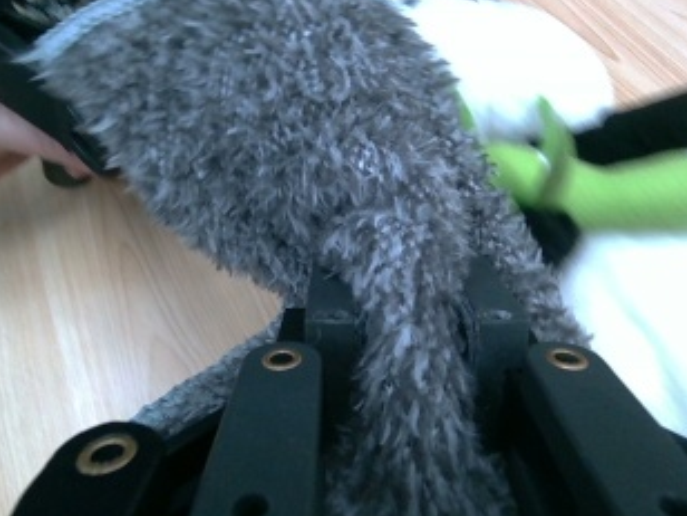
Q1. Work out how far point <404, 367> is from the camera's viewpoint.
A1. Approx. 7.4 centimetres

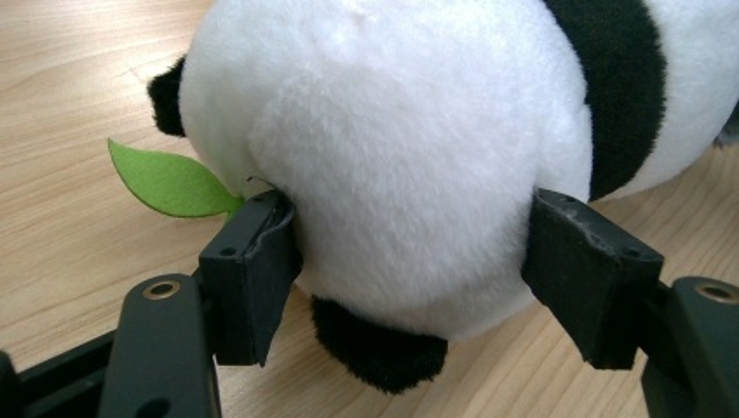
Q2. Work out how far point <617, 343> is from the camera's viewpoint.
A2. Approx. 6.8 centimetres

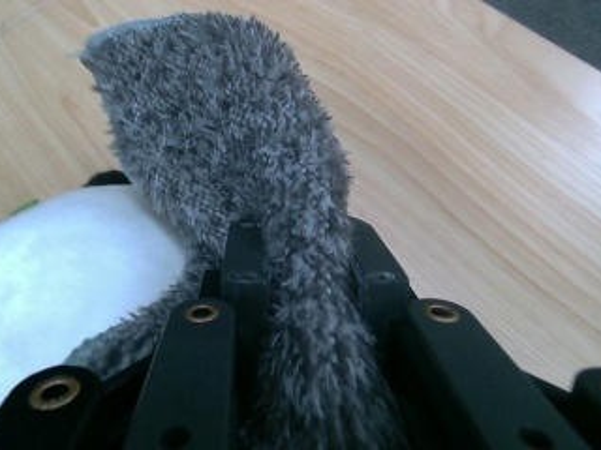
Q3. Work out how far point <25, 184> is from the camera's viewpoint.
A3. Approx. 24.0 centimetres

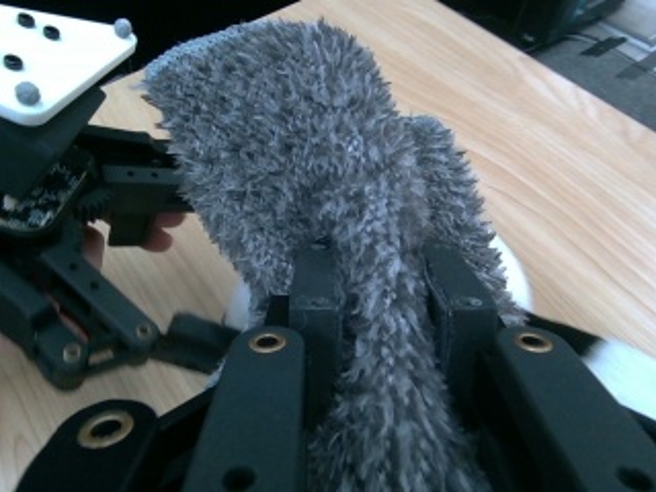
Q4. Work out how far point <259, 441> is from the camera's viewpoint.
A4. Approx. 5.2 centimetres

